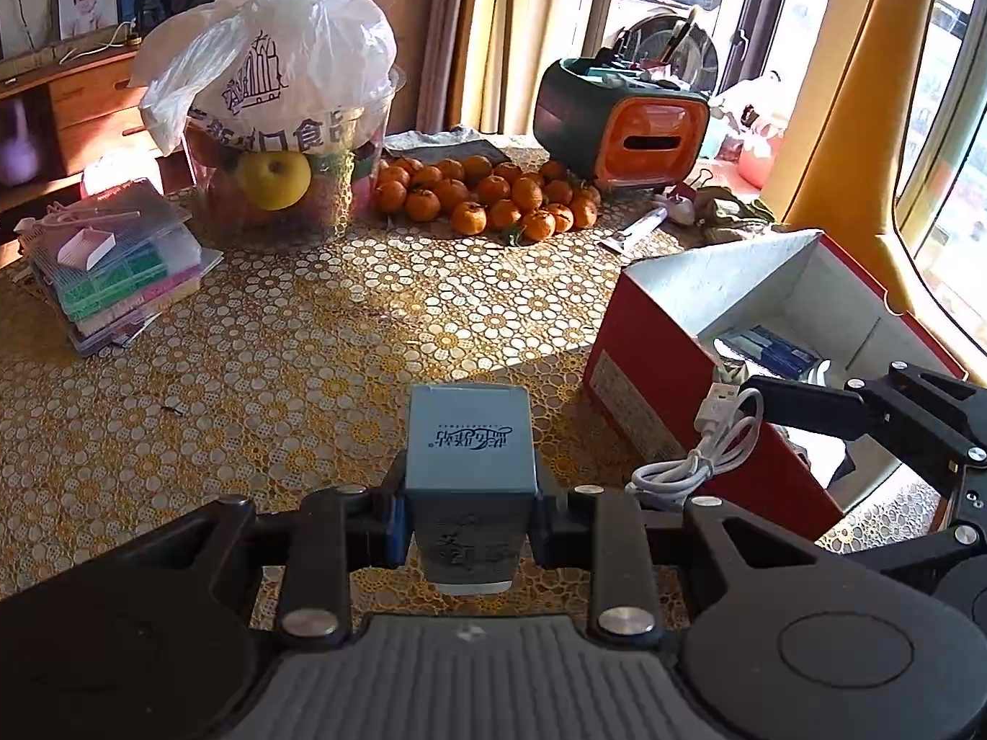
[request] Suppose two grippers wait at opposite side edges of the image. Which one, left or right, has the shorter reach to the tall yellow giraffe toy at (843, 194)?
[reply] right
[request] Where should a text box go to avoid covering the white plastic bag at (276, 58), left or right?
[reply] right
